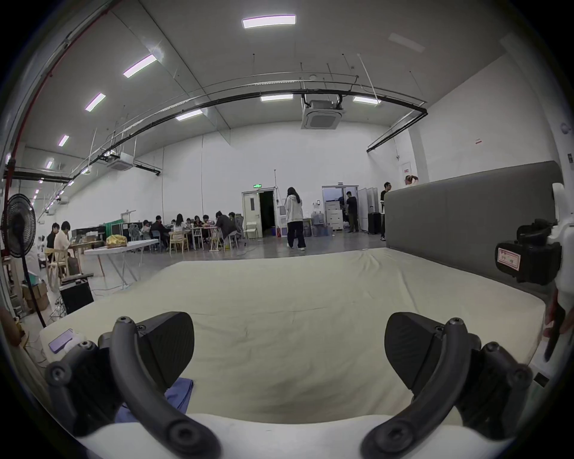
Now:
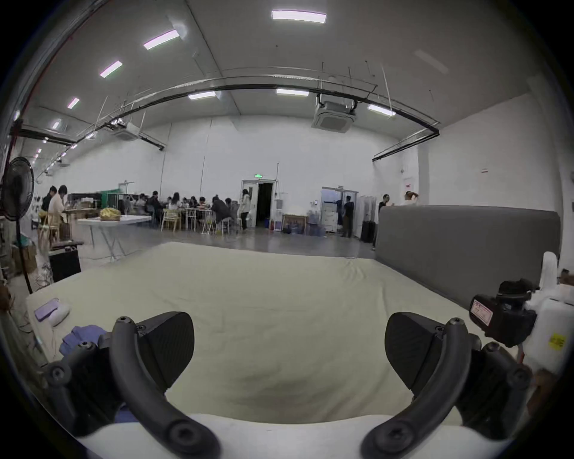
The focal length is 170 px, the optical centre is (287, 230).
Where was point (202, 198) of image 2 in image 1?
[205, 216]
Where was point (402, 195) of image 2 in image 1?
[402, 181]
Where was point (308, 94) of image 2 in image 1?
[292, 97]
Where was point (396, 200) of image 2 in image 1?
[397, 186]
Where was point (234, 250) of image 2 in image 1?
[243, 261]
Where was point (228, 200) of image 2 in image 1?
[231, 214]
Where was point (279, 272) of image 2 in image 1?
[294, 274]
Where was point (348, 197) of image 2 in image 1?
[348, 193]
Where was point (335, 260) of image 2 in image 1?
[347, 254]
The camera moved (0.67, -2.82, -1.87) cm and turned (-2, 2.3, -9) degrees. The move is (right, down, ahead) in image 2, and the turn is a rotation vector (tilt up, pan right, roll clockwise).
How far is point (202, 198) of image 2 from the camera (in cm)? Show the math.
Same point in image 1: (205, 216)
Lens distortion: too large to triangulate
Estimated depth ≈ 591.4 cm
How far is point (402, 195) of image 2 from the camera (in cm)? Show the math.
Same point in image 1: (402, 181)
Lens distortion: too large to triangulate
Estimated depth ≈ 720.0 cm
